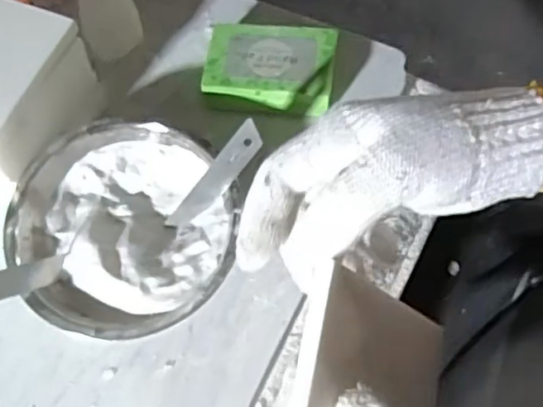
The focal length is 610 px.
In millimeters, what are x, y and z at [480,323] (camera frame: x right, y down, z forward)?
(169, 98, 514)

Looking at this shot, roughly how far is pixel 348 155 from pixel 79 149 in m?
0.204

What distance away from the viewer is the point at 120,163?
41.5cm

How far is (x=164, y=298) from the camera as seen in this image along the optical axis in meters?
0.363

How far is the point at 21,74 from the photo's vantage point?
36.5 centimetres

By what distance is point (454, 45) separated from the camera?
1.451 metres

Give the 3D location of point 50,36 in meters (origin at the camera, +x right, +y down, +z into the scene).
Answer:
(-0.141, -0.106, 0.376)

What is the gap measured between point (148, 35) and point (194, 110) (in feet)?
0.246

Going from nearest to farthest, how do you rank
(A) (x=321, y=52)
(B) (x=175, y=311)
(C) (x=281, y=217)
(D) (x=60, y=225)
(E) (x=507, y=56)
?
1. (C) (x=281, y=217)
2. (B) (x=175, y=311)
3. (D) (x=60, y=225)
4. (A) (x=321, y=52)
5. (E) (x=507, y=56)

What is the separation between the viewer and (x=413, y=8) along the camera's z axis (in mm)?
1497

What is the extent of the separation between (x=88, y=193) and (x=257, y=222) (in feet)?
0.548

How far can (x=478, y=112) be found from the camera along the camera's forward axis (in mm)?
286

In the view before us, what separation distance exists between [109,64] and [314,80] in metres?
0.160

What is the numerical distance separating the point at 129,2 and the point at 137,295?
225mm

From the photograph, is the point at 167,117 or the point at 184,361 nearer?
the point at 184,361

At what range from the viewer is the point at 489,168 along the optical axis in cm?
28.5

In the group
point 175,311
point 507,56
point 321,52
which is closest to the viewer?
point 175,311

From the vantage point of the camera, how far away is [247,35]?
44.7 centimetres

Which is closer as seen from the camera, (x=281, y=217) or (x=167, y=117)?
(x=281, y=217)

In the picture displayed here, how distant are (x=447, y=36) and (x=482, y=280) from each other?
1067 mm

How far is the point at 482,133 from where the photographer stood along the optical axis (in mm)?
281

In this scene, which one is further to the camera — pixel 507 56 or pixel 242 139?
pixel 507 56

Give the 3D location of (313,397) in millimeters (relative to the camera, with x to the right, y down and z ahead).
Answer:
(18, 85, 270)
